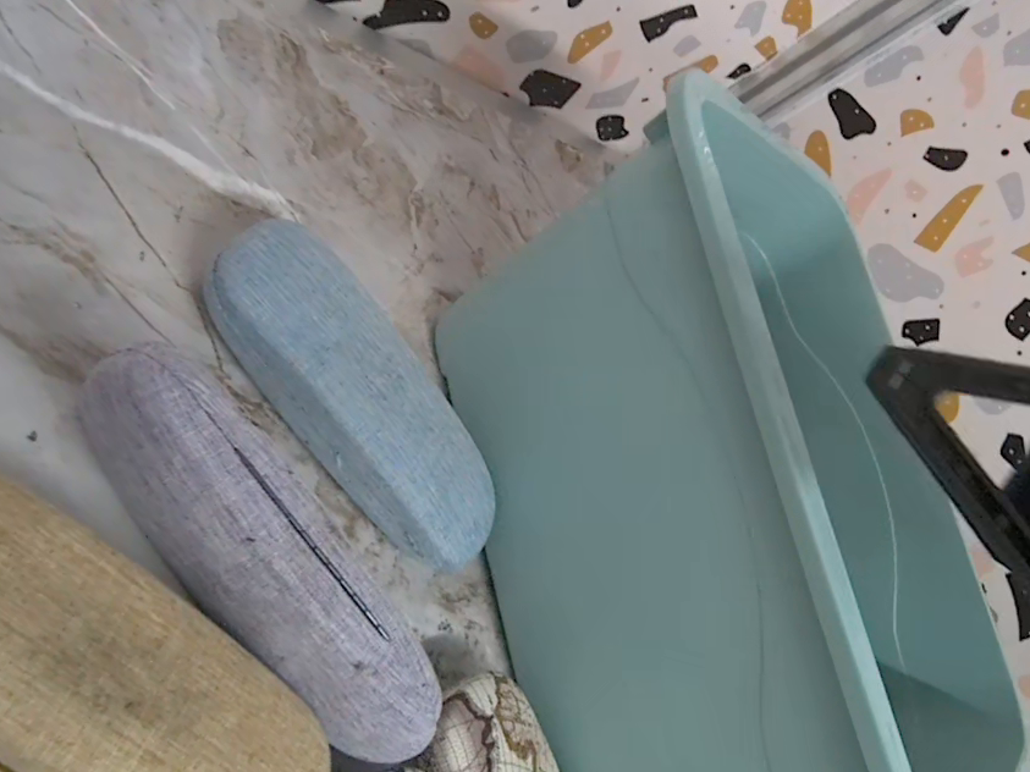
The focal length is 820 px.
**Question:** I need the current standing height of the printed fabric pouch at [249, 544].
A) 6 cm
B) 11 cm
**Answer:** A) 6 cm

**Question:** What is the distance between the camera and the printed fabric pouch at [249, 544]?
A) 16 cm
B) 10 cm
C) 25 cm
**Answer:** C) 25 cm

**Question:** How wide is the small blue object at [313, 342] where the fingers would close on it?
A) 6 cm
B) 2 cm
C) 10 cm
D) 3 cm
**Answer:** A) 6 cm

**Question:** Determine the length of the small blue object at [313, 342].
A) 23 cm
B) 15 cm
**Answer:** B) 15 cm

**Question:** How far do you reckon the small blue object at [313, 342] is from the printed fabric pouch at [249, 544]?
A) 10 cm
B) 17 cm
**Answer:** A) 10 cm

